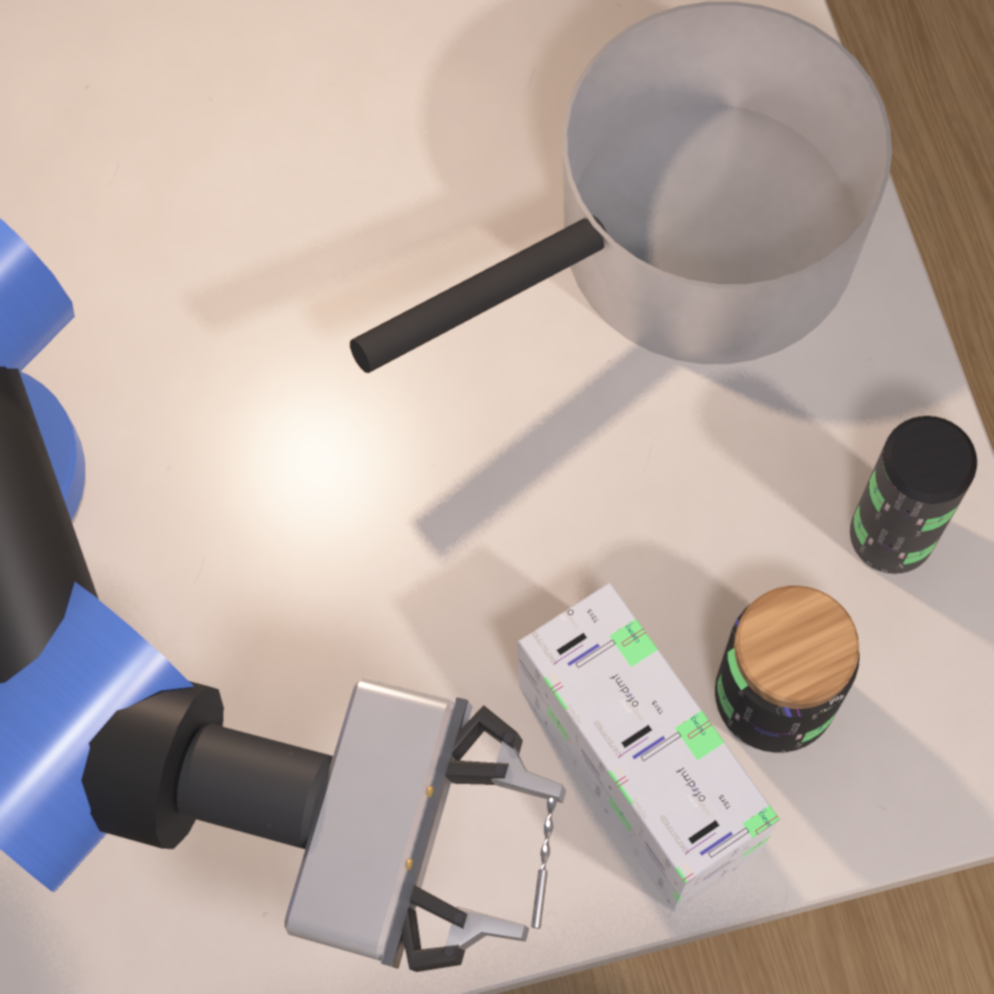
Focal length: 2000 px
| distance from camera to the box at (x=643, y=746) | 4 ft |
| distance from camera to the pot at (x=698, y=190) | 4 ft |
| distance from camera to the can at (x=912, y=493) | 4 ft |
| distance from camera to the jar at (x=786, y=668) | 4 ft |
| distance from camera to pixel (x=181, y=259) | 4 ft |
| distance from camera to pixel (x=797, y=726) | 4 ft |
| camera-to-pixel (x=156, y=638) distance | 4 ft |
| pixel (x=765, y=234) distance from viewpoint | 4 ft |
